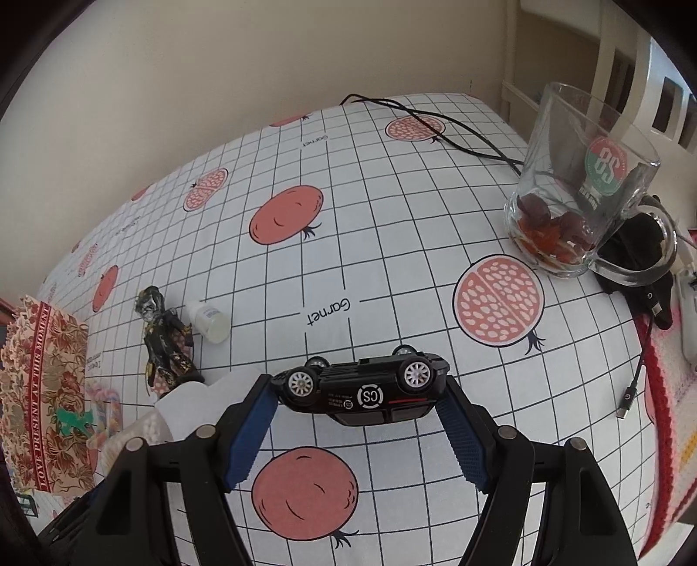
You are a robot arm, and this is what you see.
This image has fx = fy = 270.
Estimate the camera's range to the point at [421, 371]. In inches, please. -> 3.7
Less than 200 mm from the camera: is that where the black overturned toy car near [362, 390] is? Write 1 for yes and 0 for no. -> 1
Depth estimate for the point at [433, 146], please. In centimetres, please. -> 22.7
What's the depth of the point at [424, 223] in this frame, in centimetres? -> 19.0
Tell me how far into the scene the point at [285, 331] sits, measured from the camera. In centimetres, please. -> 17.5
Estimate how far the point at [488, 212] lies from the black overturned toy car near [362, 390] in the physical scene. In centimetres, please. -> 17.4
